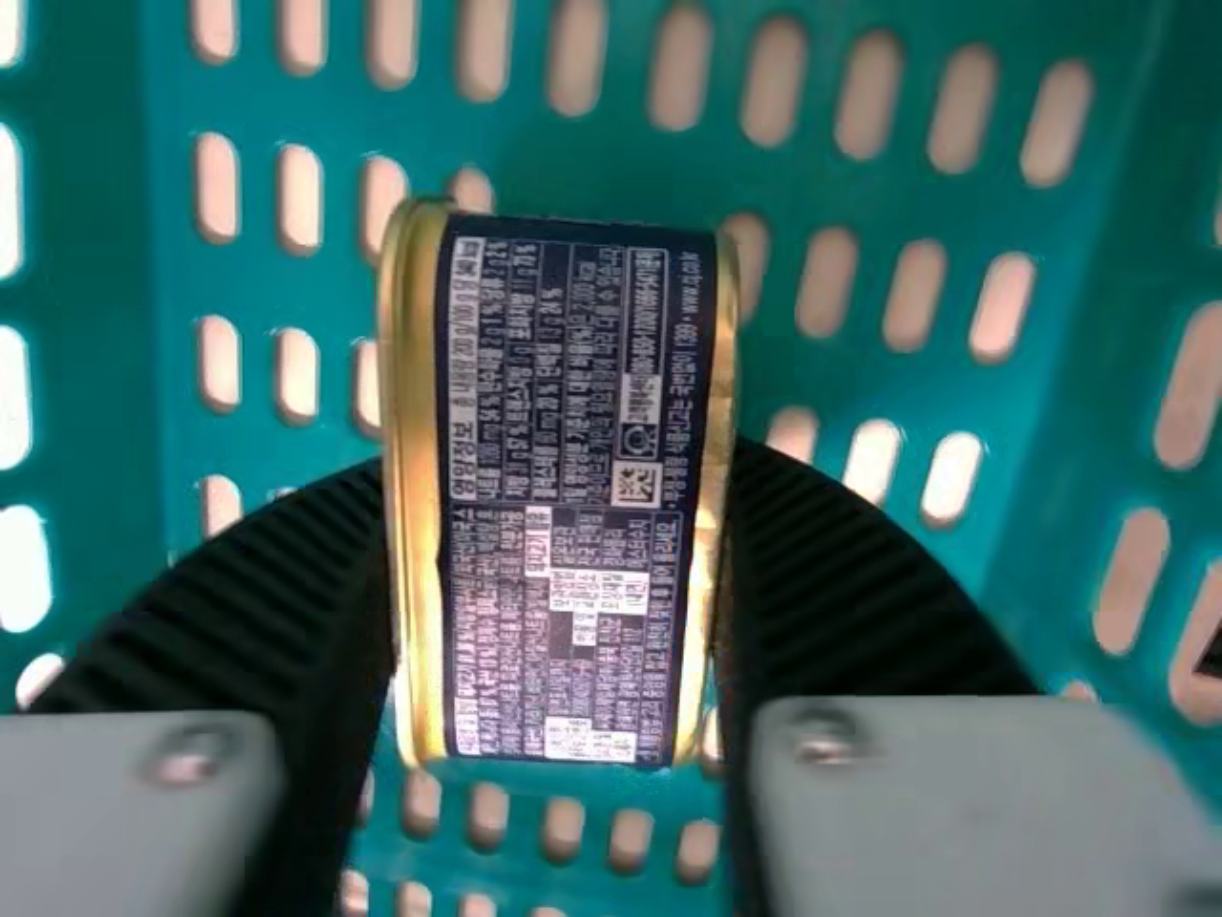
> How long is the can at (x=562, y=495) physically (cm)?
8.3 cm, roughly.
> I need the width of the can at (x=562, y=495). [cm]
Something like 4.9 cm.
